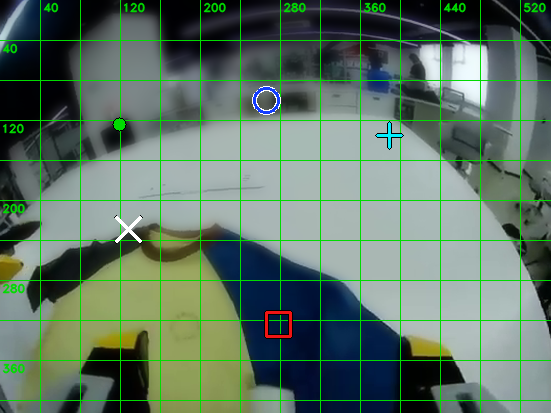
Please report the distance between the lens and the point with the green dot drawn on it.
Approximately 1.99 m.
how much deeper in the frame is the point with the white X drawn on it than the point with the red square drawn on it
Approximately 0.17 m.
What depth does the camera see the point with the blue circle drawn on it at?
Approximately 4.19 m.
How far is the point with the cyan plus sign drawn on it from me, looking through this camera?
Approximately 0.60 m.
